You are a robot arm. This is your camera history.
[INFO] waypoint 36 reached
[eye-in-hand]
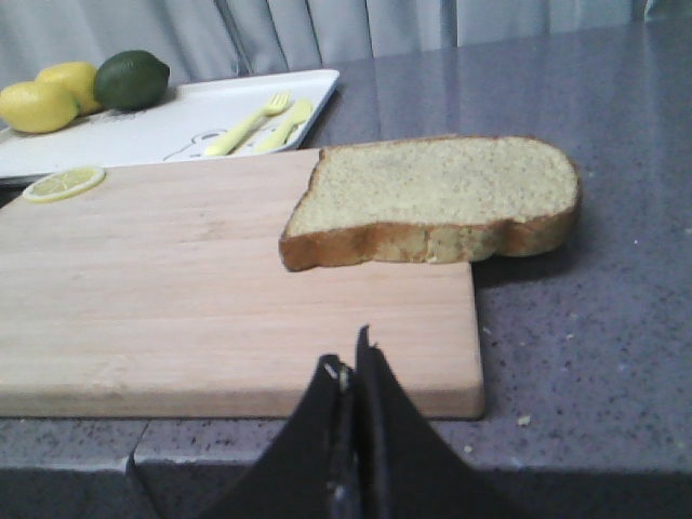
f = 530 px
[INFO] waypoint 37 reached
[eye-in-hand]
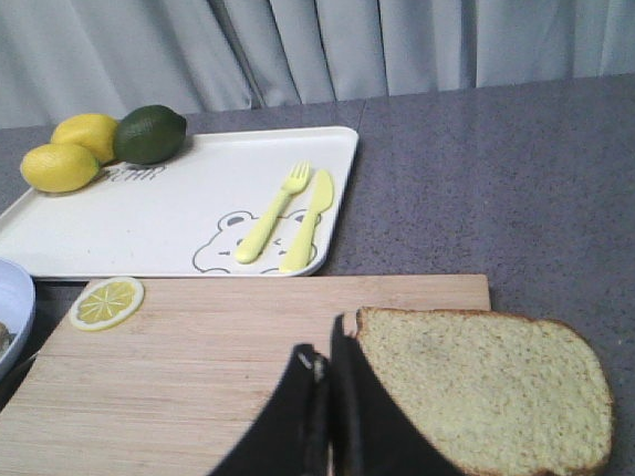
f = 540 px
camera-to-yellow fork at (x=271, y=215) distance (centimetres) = 51.8
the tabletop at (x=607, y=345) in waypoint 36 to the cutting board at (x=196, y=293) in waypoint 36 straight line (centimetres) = 17.9
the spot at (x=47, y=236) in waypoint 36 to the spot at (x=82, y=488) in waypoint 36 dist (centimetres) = 19.0
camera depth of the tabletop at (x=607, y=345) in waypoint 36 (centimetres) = 20.8
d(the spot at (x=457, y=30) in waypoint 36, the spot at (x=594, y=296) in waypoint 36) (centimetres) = 55.6
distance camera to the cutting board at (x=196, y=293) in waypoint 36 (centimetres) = 25.5
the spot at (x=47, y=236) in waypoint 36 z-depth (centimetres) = 33.8
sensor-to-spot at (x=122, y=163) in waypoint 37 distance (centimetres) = 67.6
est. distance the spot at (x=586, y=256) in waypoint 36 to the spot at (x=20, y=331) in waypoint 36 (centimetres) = 27.2
